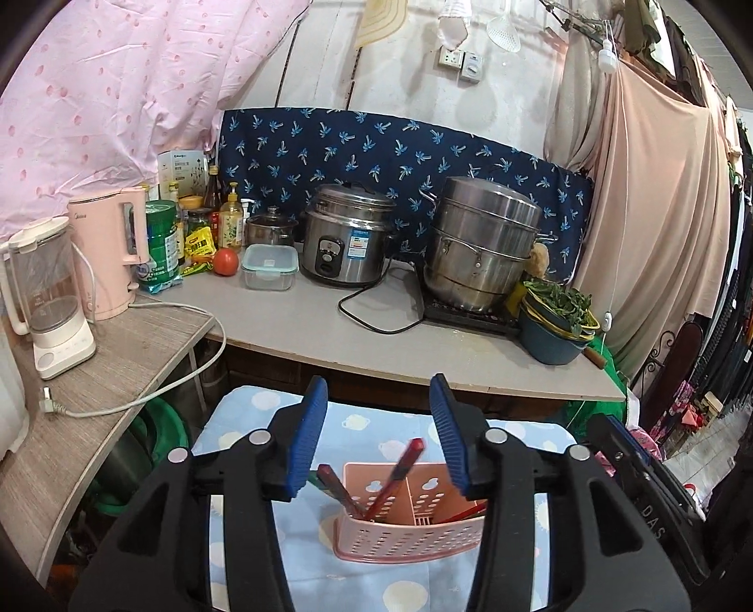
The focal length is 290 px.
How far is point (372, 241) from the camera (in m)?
0.748
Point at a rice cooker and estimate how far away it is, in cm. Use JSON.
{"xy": [348, 224], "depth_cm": 70.1}
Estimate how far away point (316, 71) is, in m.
0.815
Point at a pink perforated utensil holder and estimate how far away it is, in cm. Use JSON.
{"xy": [409, 536], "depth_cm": 19.0}
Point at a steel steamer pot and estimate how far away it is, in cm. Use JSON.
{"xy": [484, 228], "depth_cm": 61.2}
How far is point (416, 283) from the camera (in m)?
0.947
